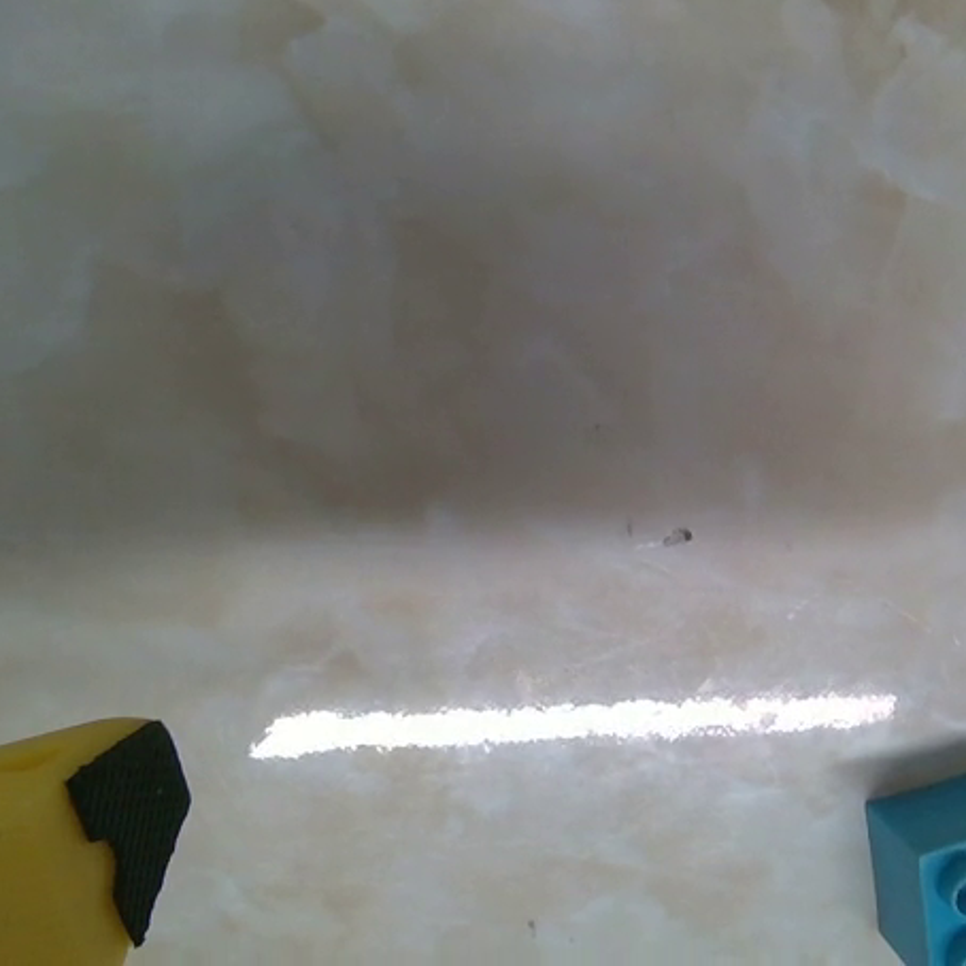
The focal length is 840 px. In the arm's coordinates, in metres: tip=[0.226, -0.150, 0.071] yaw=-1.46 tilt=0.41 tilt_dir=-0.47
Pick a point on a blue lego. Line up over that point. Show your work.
Blue lego: at (937, 871)
Where the gripper would land: (510, 612)
Offset right in the image ~ 0.079 m
Offset up in the image ~ -0.050 m
Image right, in the arm's axes = (cos(yaw), sin(yaw)) = (cos(-1.46), sin(-1.46)) = (0.111, -0.994)
Image up, in the arm's axes = (-sin(yaw), cos(yaw)) = (0.994, 0.111)
Move = offset right * image right + offset up * image up = 0.079 * (0.111, -0.994) + (-0.050) * (0.994, 0.111) = (-0.041, -0.084) m
Goal = tip + move = (0.226, -0.150) + (-0.041, -0.084) = (0.185, -0.234) m
Distance to move = sqrt((-0.041)**2 + (-0.084)**2) = 0.093 m
Already lined up (within 0.02 m)? 0.093 >= 0.02, so no
